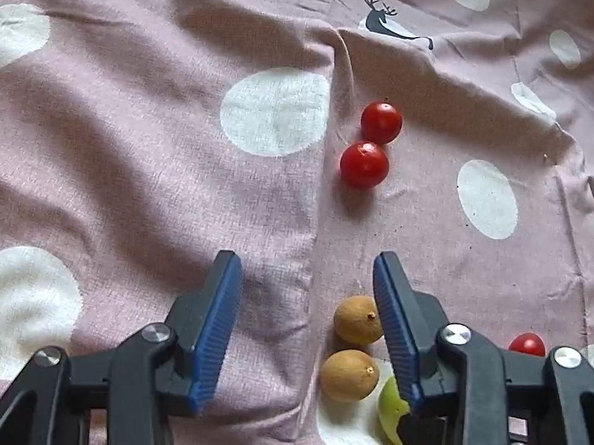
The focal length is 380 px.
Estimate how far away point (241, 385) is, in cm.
12.6
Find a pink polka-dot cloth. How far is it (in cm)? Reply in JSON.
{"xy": [142, 89], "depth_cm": 20.3}
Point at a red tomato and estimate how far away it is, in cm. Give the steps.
Pixel: (361, 162)
Edges: (339, 165), (388, 165)
Size in the image = 388 - 339 = 49 px
Actual size ~ 2.9 cm
Depth = focal length * actual size / size in the image = 380 * 2.9 / 49 = 22.5 cm
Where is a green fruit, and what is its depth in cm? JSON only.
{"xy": [392, 407], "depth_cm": 14.6}
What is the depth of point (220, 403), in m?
0.120
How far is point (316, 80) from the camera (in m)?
0.223
